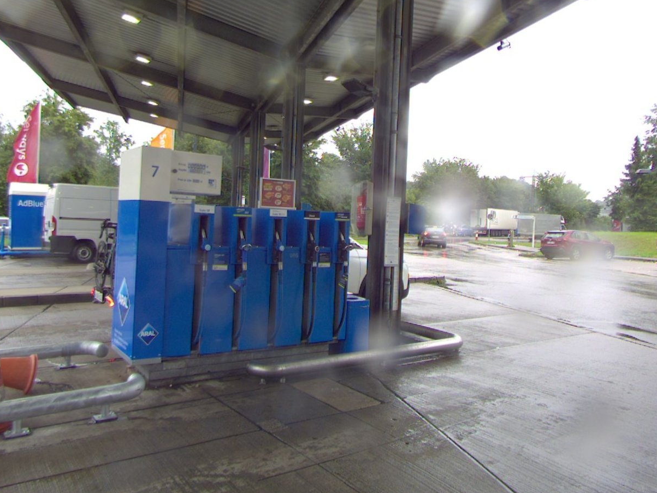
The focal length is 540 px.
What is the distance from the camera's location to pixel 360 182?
255 inches

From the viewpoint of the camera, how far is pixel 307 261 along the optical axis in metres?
5.55

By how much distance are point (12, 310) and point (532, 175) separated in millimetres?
81757

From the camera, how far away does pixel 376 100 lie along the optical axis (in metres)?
6.39

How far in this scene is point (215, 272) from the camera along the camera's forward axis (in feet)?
16.3

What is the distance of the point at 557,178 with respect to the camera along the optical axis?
7939 cm

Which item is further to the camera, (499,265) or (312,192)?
(312,192)

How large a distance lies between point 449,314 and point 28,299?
6797 mm

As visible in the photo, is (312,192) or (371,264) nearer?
(371,264)

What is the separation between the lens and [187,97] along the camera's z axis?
1897cm

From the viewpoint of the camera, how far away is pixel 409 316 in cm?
843

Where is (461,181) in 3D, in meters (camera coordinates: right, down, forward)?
(18.12, -8.61, 74.83)

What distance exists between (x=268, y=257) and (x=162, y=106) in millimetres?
17842

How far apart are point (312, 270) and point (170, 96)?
15.9m

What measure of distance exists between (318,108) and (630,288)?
11.1 m

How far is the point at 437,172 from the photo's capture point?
76.4 meters

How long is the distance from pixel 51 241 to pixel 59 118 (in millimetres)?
27308

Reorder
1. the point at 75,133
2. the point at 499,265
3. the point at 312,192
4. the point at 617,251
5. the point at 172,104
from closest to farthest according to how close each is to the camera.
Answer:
the point at 499,265 < the point at 172,104 < the point at 617,251 < the point at 75,133 < the point at 312,192

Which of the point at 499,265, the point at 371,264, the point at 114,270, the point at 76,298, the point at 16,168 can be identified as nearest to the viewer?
the point at 114,270

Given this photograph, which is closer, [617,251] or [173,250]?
[173,250]

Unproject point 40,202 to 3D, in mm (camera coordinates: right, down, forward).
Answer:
(-10182, -1486, 18306)

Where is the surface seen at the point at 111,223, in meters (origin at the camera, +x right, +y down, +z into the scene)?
(-1.93, -0.20, 4.65)

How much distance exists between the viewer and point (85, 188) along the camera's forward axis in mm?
16773
